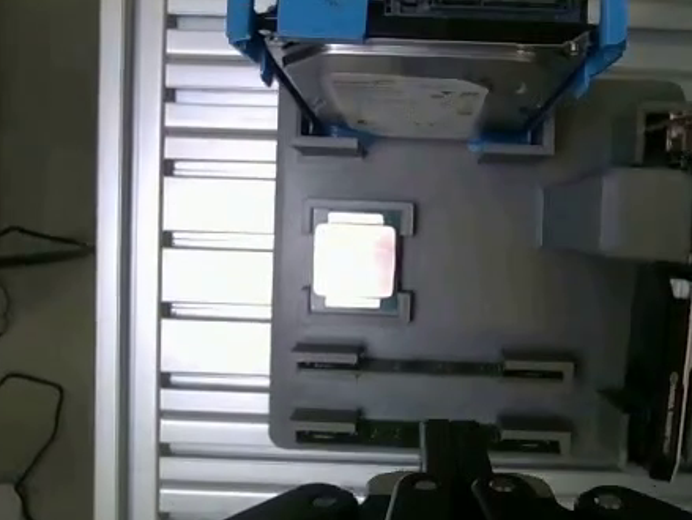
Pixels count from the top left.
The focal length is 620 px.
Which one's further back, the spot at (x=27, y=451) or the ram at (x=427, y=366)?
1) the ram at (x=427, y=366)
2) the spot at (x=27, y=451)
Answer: 2)
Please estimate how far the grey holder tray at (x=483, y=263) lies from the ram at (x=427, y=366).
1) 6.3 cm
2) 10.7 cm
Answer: 1)
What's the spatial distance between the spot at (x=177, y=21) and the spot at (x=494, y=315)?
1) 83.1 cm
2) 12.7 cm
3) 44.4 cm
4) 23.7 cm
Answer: 4)
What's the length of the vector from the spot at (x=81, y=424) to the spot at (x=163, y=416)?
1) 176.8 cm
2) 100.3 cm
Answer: 2)
